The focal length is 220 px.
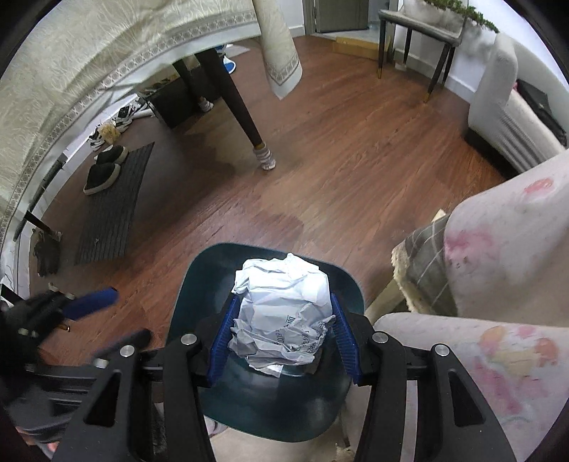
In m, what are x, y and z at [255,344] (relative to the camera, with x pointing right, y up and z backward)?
(-0.013, -0.048, -0.091)

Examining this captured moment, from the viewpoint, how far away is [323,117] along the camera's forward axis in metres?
0.747

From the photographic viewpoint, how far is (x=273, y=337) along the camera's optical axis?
0.299 ft

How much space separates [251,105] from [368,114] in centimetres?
50.1

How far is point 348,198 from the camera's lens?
0.597 meters

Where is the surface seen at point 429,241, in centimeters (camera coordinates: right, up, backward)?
(16.2, -0.2, -20.5)

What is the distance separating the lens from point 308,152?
67.9 centimetres

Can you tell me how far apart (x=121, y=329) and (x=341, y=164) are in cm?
87.9

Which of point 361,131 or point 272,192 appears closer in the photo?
point 272,192

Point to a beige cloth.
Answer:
[89,71]

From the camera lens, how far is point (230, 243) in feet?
0.864

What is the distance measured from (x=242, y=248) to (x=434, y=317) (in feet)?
0.728

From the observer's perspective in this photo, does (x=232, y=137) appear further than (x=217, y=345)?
Yes

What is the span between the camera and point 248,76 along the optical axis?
0.966 metres

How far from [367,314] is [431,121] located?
0.893m

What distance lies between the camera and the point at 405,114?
737 millimetres

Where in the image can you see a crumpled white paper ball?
(284,306)

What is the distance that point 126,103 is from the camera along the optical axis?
2.962ft

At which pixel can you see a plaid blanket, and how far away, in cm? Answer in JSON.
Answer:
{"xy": [423, 256], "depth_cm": 21.0}

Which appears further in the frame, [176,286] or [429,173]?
[429,173]

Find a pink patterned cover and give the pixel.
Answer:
(505, 230)

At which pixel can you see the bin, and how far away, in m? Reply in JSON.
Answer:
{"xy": [199, 284], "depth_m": 0.285}
